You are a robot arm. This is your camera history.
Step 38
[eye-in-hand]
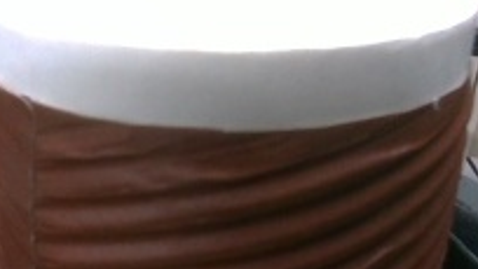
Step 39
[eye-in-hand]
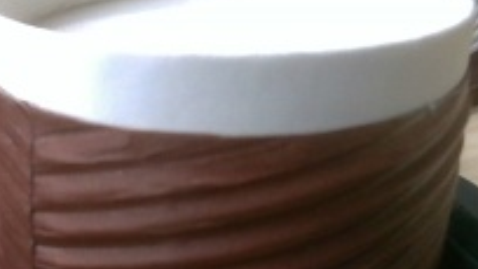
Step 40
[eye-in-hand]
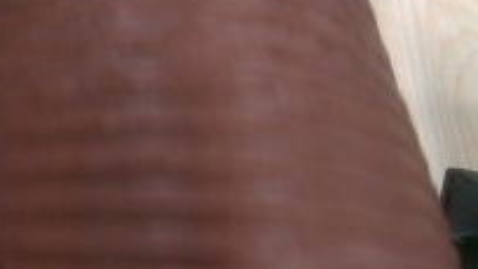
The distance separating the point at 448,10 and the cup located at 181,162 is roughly 23.9 centimeters.
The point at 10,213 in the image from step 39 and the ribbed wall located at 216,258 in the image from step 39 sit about 2.5 centimeters from each other.
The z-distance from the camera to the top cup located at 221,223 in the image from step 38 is 5.2 centimeters.
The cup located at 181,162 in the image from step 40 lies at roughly 4.9 centimeters from the camera.
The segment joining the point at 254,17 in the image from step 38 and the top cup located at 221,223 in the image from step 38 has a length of 2.2 centimeters.
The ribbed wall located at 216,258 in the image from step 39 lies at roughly 5.5 centimeters from the camera.
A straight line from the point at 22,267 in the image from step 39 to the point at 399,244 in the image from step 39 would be 4.6 centimeters long.
